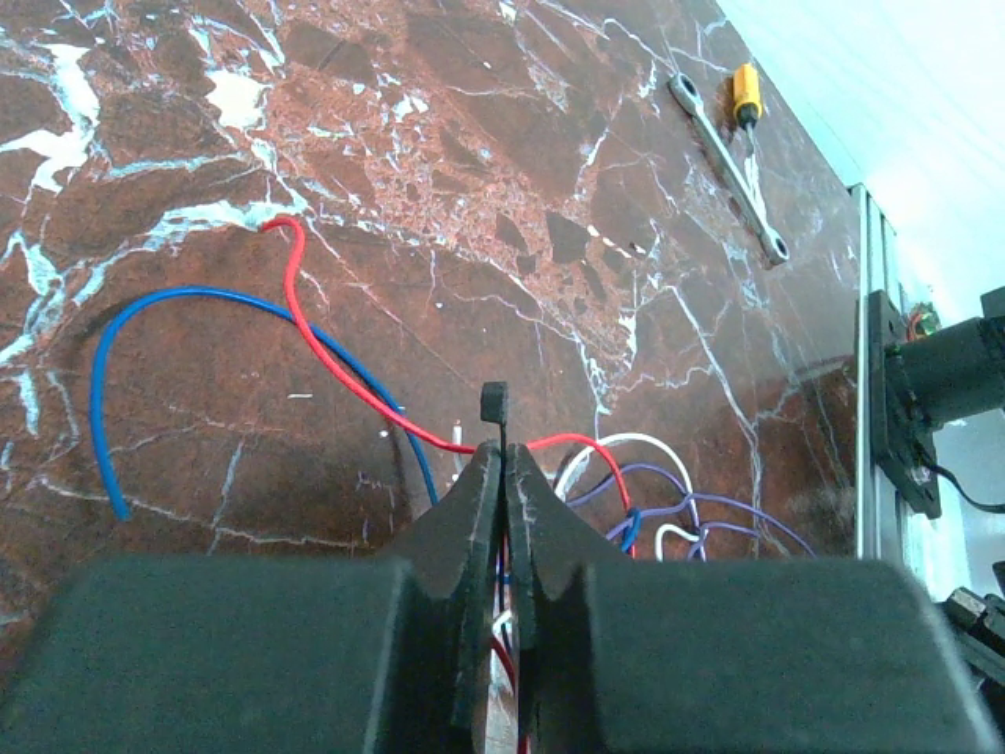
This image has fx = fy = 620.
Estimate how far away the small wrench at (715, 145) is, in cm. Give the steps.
True size ≈ 13.5 cm
Edge pixels: (675, 75), (783, 261)
Size in pixels = sqrt((783 - 675)^2 + (261 - 75)^2) = 215 px
Depth = focal length * true size / size in pixels = 620 * 13.5 / 215 = 38.9 cm
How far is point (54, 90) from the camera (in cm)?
13.7
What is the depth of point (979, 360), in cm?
38.4
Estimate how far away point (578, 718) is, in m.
0.037
